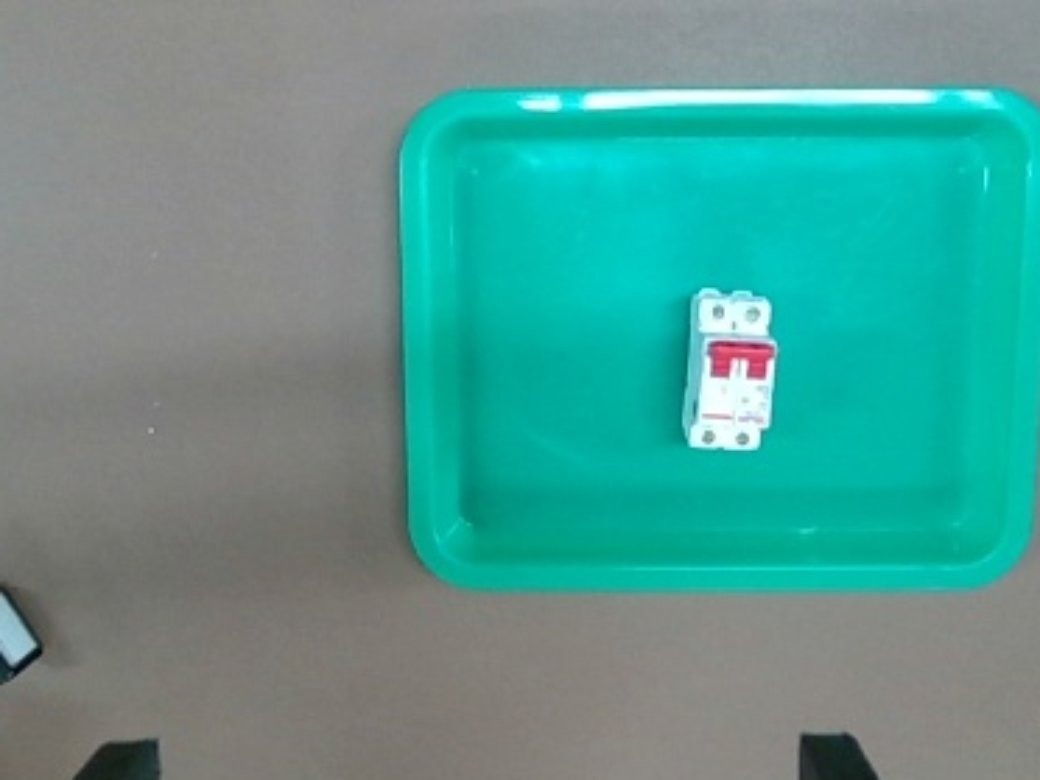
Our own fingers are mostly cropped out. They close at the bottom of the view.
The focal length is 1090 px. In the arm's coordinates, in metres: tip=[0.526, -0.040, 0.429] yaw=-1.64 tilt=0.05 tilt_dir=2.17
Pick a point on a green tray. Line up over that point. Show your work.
Green tray: at (493, 526)
Spot straight below the gripper: (557, 353)
Error right in the image ≈ -0.036 m
Error up in the image ≈ -0.097 m
Image right, in the arm's axes = (cos(yaw), sin(yaw)) = (cos(-1.64), sin(-1.64)) = (-0.069, -0.998)
Image up, in the arm's axes = (-sin(yaw), cos(yaw)) = (0.998, -0.069)
Move = error right * image right + error up * image up = -0.036 * (-0.069, -0.998) + (-0.097) * (0.998, -0.069) = (-0.094, 0.043) m
New position = tip + move = (0.526, -0.040) + (-0.094, 0.043) = (0.432, 0.003) m
Distance to move = sqrt((-0.094)^2 + 0.043^2) = 0.103 m
Already lined up (within 0.02 m)? 0.103 >= 0.02, so no
